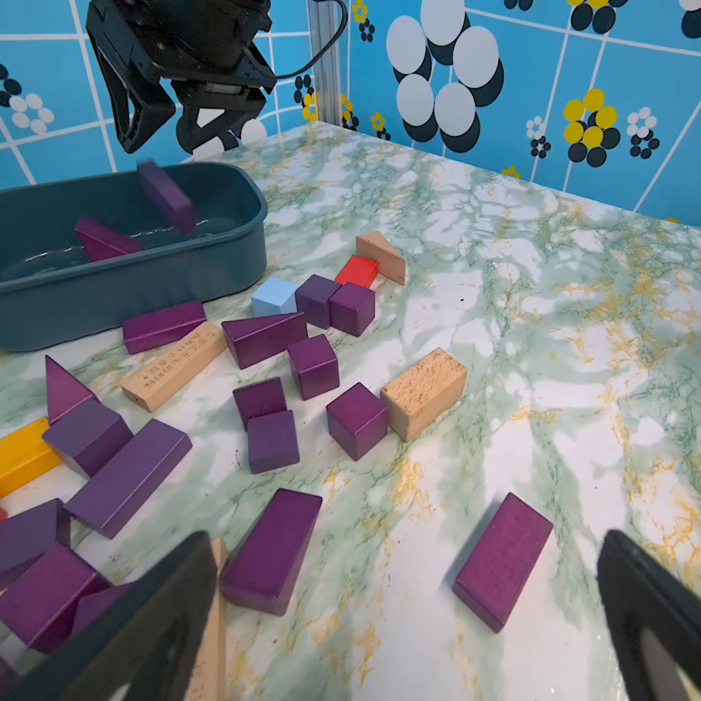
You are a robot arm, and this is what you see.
<question>Which piece, right or left, would the purple brick at (260, 575) land in if the picture were sliced top to bottom at a point between the purple brick at (260, 575) and the yellow bar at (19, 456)?</question>
<answer>right</answer>
<question>Suppose the picture is reflected across a vertical line. Would the yellow bar then sit to the right or left of the purple brick at (260, 575)?</question>
<answer>right</answer>
